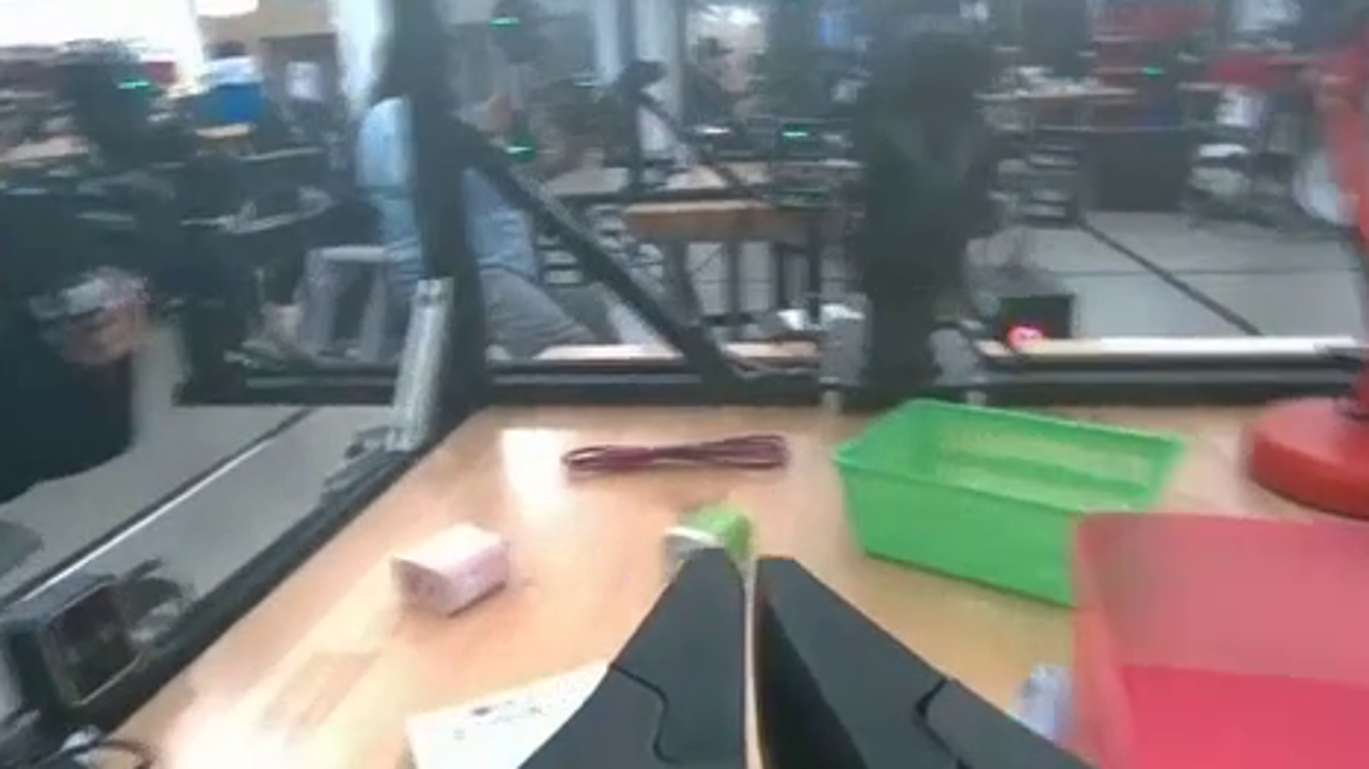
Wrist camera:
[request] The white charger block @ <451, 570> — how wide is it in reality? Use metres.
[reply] 0.056 metres.
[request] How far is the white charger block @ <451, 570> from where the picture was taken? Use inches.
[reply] 18.7 inches.
